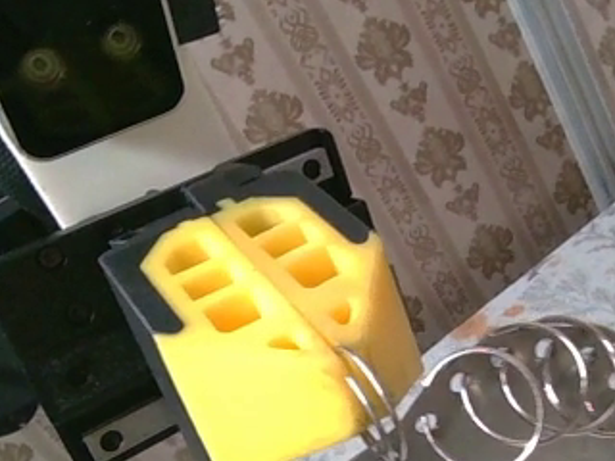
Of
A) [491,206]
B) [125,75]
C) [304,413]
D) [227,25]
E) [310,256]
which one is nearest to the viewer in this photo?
[304,413]

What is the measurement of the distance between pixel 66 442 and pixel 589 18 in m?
0.764

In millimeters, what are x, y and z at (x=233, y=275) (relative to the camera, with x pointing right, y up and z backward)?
(-15, -9, -158)

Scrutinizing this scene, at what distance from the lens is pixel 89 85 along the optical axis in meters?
0.176

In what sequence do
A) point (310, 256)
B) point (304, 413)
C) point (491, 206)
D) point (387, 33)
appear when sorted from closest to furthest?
point (304, 413), point (310, 256), point (387, 33), point (491, 206)

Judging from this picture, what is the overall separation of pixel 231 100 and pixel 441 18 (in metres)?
0.248

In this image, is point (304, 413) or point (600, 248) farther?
point (600, 248)

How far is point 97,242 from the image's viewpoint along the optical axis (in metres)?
0.186

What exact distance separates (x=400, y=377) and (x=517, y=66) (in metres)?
0.780

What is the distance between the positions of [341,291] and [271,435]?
0.099ft

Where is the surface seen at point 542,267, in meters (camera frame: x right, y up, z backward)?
(0.267, -0.042, -0.829)

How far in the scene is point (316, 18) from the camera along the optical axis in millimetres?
780

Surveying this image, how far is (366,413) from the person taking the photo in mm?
131

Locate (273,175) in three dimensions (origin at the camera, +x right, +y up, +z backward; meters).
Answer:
(-0.008, 0.013, -0.185)

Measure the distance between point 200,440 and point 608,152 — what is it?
84.4 cm

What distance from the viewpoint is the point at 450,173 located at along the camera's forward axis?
2.820ft

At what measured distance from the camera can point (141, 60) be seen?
0.180 m

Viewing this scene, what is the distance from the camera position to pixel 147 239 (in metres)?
0.172

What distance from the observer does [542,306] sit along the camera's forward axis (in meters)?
0.768

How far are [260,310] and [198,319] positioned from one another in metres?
0.012

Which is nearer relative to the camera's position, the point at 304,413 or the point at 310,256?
the point at 304,413

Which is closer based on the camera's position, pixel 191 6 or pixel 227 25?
pixel 191 6

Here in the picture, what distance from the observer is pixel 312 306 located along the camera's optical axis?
14.3cm
